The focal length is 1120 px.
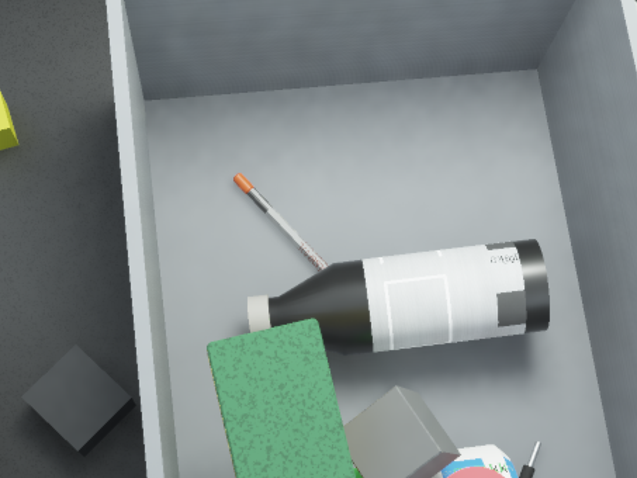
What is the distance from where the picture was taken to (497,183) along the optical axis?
78.7cm

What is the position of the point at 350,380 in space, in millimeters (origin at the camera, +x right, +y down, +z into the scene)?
(21, 94, 737)

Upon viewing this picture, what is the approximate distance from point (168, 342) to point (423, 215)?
19.6 cm

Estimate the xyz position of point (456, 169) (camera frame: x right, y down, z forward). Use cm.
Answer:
(9.7, -4.9, 78.8)

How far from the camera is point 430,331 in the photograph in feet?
2.268

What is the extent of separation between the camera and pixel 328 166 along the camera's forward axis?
2.566 feet

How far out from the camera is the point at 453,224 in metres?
0.775

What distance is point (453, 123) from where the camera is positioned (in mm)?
799

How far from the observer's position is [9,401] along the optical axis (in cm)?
72.2

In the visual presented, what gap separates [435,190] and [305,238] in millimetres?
98

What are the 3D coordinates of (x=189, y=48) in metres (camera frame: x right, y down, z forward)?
(-0.082, -0.122, 0.723)

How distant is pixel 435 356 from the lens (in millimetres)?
745

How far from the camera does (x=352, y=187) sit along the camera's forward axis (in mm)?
779

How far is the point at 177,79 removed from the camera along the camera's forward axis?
0.763 metres
